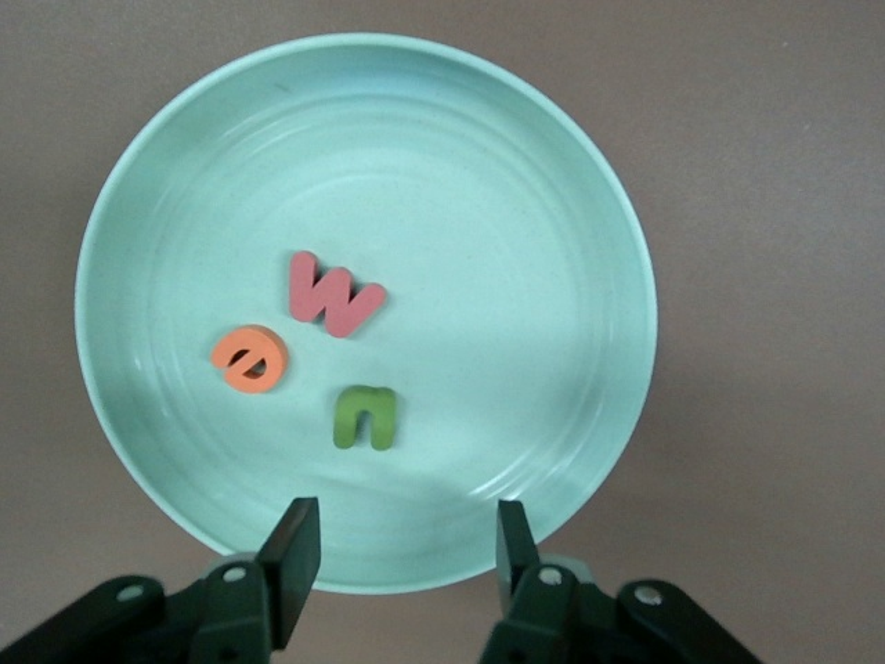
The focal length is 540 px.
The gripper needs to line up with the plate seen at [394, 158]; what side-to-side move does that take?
0.7 cm to the left.
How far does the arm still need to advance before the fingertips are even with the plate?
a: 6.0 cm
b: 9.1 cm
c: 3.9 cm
c
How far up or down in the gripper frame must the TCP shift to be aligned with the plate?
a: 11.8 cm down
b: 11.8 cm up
b
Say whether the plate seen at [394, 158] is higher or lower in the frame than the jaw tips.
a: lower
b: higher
b
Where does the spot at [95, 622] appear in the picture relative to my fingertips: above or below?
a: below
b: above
a
